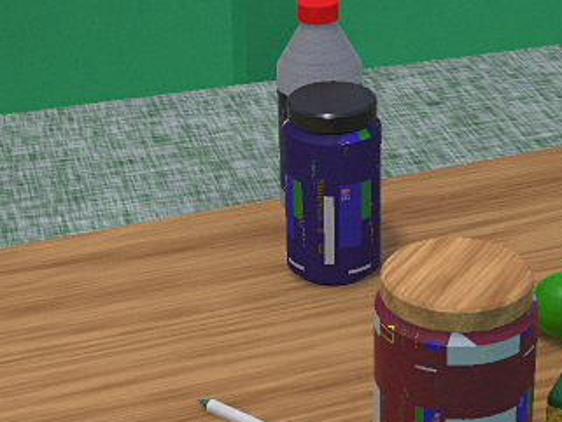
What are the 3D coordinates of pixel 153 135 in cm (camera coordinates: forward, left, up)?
(131.1, 10.8, 6.4)

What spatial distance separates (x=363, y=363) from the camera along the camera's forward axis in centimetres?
98.4

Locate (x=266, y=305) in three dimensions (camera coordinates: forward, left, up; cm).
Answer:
(105.1, 0.9, -6.4)

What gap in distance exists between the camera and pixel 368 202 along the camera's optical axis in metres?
1.05

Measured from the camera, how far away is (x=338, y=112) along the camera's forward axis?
1.01m

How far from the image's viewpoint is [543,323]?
0.99m

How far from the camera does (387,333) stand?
81.3cm

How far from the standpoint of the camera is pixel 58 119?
1.35 m

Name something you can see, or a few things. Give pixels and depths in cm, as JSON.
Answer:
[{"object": "jar", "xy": [333, 182], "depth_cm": 103.0}]

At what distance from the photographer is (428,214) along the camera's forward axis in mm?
1165

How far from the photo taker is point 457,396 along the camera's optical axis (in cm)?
80.5
